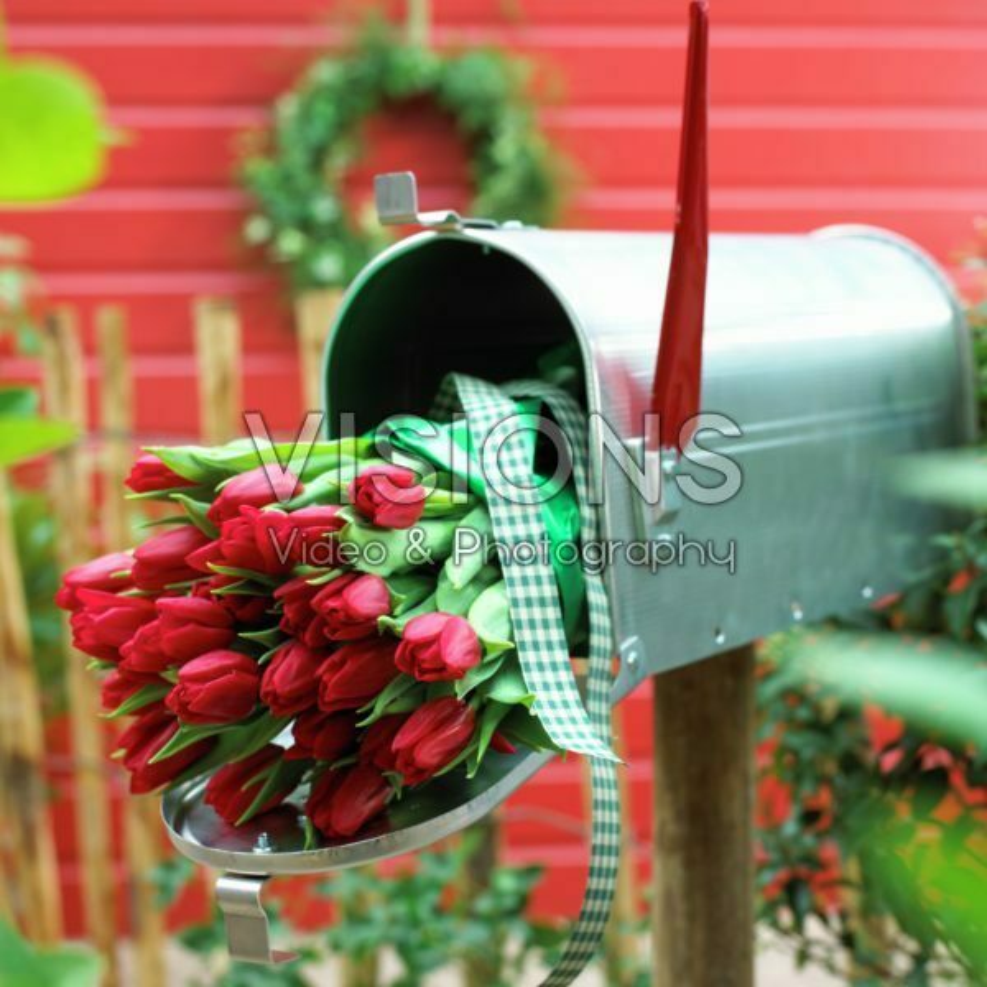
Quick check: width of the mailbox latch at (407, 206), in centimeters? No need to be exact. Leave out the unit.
3
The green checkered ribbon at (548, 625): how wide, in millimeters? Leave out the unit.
48
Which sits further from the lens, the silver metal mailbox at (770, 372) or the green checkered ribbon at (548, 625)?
silver metal mailbox
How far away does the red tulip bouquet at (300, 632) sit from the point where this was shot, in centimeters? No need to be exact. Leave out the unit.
102
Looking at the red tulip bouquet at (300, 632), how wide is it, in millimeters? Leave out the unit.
231
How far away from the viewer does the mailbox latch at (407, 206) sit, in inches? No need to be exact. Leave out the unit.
47
